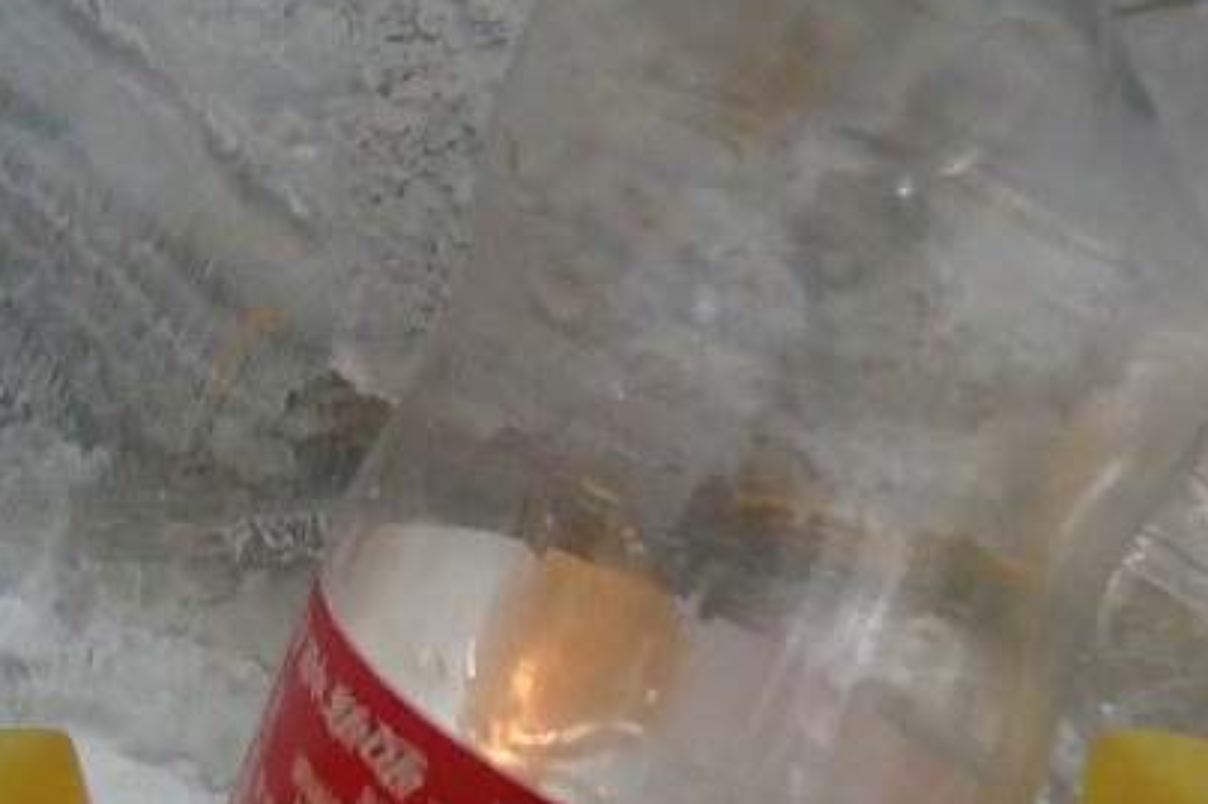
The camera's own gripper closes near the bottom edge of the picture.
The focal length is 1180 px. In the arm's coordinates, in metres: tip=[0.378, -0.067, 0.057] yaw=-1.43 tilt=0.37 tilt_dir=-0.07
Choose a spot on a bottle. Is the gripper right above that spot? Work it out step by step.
Bottle: pixel (841, 333)
Spot straight below the gripper: (578, 798)
Error right in the picture ≈ 0.031 m
Error up in the picture ≈ 0.035 m
Picture right, in the arm's axes = (cos(yaw), sin(yaw)) = (cos(-1.43), sin(-1.43)) = (0.140, -0.990)
Picture up, in the arm's axes = (-sin(yaw), cos(yaw)) = (0.990, 0.140)
Move = error right × picture right + error up × picture up = 0.031 × (0.140, -0.990) + 0.035 × (0.990, 0.140) = (0.039, -0.026) m
New position = tip + move = (0.378, -0.067) + (0.039, -0.026) = (0.417, -0.093) m
Distance to move = √(0.039² + (-0.026)²) = 0.047 m
Lined up (within 0.02 m)? 0.047 ≥ 0.02, so no
